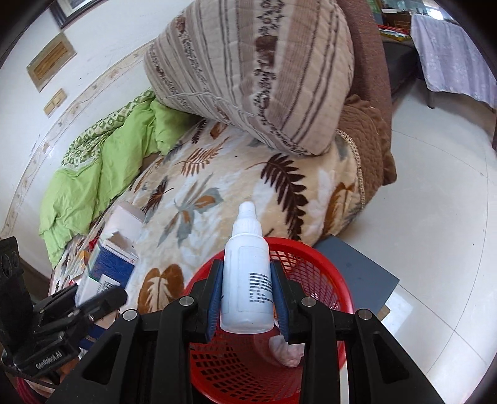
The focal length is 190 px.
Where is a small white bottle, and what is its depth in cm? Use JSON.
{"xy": [247, 312], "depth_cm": 9.2}
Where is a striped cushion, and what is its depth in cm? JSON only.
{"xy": [266, 67], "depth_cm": 17.7}
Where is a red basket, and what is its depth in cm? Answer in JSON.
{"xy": [235, 369], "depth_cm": 20.5}
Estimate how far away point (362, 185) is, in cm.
34.9
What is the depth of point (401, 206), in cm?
56.3
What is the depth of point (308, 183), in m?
0.288
